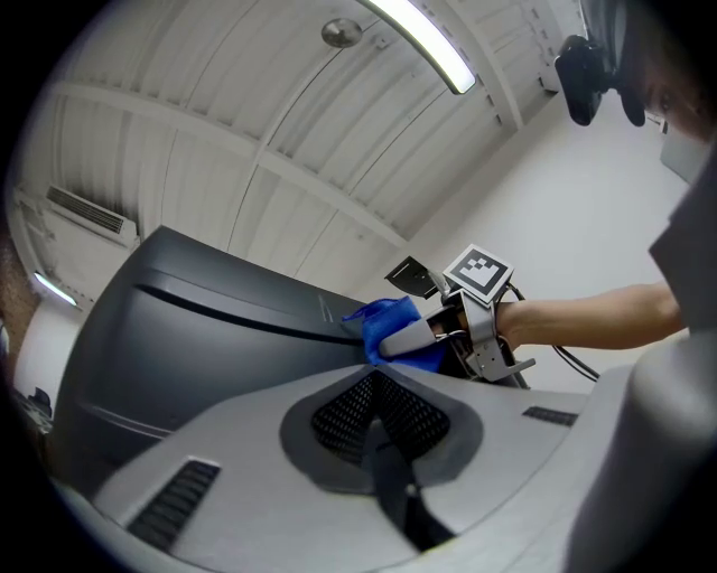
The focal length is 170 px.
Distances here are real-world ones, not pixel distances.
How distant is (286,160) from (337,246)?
925 millimetres

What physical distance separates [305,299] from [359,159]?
1.337 m

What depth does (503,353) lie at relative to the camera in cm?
15.3

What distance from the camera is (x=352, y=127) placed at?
95.1 cm

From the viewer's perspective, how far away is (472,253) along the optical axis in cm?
19.2

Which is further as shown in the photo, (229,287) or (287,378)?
(229,287)

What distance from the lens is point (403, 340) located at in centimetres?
19.5

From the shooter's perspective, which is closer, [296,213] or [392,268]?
[296,213]

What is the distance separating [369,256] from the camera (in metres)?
1.896

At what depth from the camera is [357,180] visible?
1270mm

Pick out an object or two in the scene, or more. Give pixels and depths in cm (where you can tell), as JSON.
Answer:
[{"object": "cloth", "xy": [387, 326], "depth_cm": 21.9}, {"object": "screen", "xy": [192, 337]}]

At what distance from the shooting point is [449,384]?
7.2cm

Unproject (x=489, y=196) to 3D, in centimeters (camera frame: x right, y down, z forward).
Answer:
(102.4, -71.3, 109.5)

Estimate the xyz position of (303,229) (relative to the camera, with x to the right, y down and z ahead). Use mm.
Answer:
(-550, -496, 1463)

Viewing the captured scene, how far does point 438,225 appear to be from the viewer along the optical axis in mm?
1413

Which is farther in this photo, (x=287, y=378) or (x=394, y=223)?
(x=394, y=223)

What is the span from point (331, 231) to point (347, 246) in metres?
0.260

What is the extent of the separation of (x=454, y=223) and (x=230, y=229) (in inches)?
77.29
